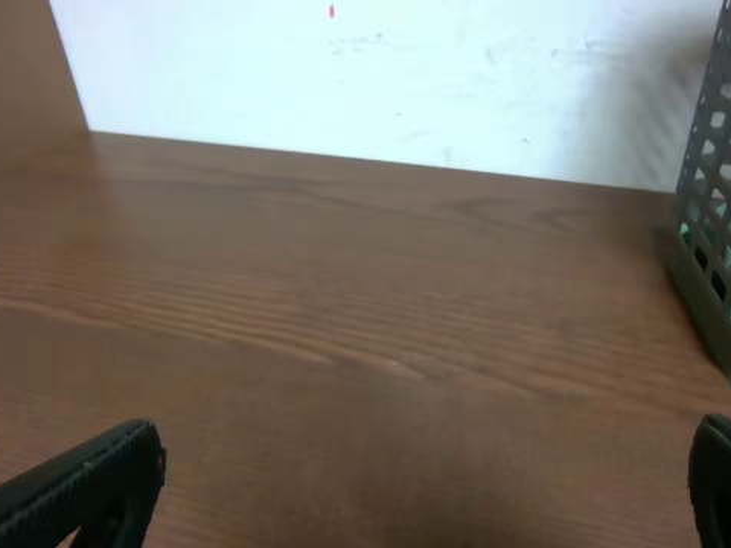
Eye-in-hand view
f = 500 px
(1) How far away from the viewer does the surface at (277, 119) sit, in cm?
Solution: About 62.4 centimeters.
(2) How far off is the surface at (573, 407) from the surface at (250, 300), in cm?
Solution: About 24.6 centimeters.
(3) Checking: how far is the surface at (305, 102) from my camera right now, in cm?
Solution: About 60.2 centimeters.
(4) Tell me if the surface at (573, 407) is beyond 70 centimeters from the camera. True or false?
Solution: False.
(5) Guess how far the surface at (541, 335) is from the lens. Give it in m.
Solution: About 0.357 meters.
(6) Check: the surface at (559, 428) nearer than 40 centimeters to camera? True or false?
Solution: True.
